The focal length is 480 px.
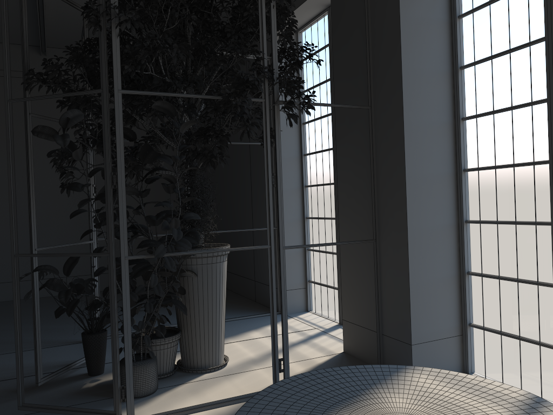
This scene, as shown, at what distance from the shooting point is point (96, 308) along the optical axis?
13.1ft

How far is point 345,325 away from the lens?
4602 mm

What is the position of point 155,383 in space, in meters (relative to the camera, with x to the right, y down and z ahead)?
(-0.96, 1.39, 3.79)

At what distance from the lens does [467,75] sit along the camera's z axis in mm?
3870

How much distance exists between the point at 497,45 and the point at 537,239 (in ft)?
4.83

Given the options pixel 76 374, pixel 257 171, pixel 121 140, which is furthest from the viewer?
pixel 257 171

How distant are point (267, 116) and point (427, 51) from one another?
1.42 m

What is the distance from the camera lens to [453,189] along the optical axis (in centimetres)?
395

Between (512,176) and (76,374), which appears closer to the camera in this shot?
(512,176)

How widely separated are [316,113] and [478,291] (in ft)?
10.2

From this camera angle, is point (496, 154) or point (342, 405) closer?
point (342, 405)

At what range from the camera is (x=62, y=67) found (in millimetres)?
8419

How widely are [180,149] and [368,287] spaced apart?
6.82 feet

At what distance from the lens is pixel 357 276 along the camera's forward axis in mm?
4388

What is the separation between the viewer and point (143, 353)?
3.94 meters

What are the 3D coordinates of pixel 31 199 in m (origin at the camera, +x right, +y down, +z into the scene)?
(-1.98, -0.06, 3.85)

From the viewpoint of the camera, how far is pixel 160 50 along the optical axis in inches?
130

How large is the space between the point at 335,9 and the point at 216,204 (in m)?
4.85

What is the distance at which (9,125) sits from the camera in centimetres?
340

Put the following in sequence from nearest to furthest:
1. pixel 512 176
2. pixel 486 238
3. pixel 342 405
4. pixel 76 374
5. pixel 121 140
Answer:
1. pixel 342 405
2. pixel 121 140
3. pixel 512 176
4. pixel 486 238
5. pixel 76 374

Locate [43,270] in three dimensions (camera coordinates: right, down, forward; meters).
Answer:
(-1.57, 0.42, 3.23)

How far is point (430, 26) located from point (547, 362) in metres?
2.67
